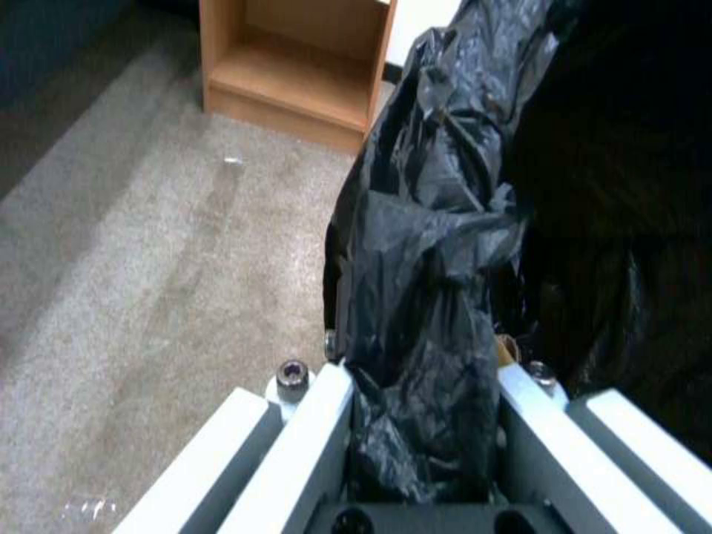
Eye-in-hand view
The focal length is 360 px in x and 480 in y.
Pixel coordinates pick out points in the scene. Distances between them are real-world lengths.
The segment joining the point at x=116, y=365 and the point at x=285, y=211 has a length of 35.1 cm.
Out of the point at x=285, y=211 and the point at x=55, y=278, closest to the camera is the point at x=55, y=278.
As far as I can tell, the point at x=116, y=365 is 49.3 cm from the camera.
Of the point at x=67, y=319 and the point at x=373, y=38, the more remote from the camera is the point at x=373, y=38.
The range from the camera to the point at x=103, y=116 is 77.1 cm.
